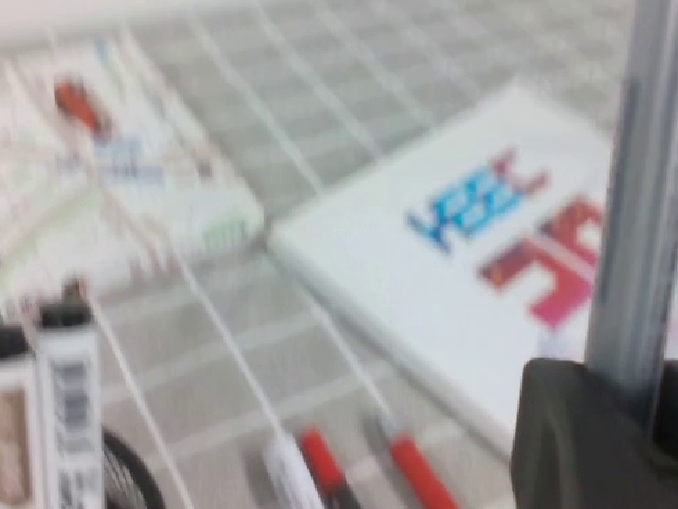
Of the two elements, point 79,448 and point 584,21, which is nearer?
point 79,448

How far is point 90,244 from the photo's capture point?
419 millimetres

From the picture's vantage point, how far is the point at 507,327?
434 millimetres

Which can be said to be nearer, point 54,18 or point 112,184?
point 112,184

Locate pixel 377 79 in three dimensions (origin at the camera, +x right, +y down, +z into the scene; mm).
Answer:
(27, -123, 590)

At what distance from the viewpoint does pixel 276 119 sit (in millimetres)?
540

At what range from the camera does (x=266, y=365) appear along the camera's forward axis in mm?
395

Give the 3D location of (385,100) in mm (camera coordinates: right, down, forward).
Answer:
(31, -105, 572)

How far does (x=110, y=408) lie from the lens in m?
0.358

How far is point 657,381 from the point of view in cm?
11.3

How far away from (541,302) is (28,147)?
29.5 centimetres

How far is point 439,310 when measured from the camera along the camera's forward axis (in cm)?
43.7

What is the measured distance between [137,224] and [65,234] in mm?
37

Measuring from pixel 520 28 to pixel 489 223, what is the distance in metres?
0.247

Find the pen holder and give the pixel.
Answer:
(126,493)

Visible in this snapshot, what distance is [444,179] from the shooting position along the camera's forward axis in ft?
1.693

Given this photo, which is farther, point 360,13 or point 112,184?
point 360,13

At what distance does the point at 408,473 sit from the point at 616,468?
0.282 metres
